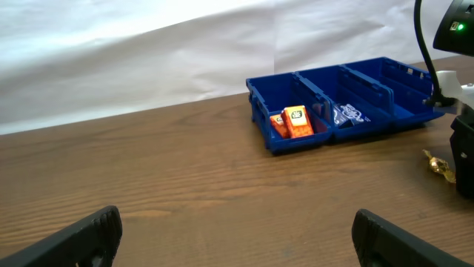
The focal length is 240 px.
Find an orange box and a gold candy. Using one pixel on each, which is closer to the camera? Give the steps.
Orange box: pixel (295, 117), depth: about 39.5 cm
Gold candy: pixel (438, 164), depth: about 32.2 cm
Comparison: 32.2 < 39.5
Closer to the camera: gold candy
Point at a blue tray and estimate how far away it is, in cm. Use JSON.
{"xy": [379, 84], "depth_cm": 38.5}
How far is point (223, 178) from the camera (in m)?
0.364
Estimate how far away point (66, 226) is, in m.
0.318
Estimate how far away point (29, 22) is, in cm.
48.2
